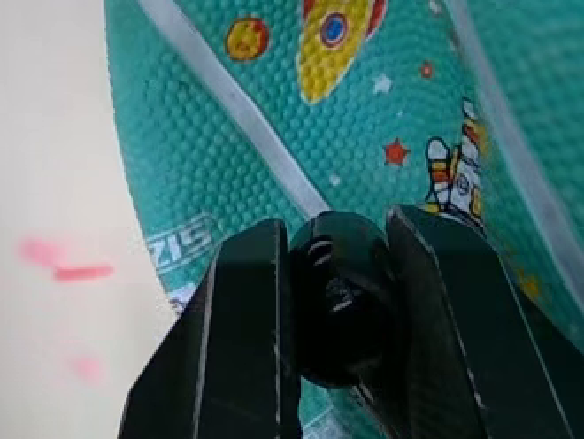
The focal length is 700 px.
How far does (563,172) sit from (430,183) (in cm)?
3.8

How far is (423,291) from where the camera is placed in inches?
3.23

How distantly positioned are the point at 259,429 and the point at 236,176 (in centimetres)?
6.9

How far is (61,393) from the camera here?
167 millimetres

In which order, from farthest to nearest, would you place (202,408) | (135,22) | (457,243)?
(135,22) → (457,243) → (202,408)

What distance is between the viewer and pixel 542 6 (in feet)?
0.289

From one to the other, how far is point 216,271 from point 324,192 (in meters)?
0.049

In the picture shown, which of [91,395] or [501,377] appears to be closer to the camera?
[501,377]

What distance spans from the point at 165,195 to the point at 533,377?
78 millimetres

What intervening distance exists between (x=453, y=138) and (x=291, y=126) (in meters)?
0.029

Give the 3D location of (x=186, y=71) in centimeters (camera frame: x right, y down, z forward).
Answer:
(-1.9, -2.6, 12.2)

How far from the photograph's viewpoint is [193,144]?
12.4 cm

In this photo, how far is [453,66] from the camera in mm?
118

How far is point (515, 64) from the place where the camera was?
0.302ft

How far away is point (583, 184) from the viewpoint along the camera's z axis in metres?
0.081

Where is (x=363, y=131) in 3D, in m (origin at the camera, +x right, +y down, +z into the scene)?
(0.013, -0.016, 0.127)

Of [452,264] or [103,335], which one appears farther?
[103,335]

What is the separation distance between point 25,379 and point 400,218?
0.375 feet

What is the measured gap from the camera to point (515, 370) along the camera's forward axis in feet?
0.219

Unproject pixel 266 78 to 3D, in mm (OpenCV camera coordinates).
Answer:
(-5, -26, 126)

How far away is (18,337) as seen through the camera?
0.555ft

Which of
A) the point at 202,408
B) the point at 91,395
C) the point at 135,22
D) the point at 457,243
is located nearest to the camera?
the point at 202,408

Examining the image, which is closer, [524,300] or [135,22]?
[524,300]
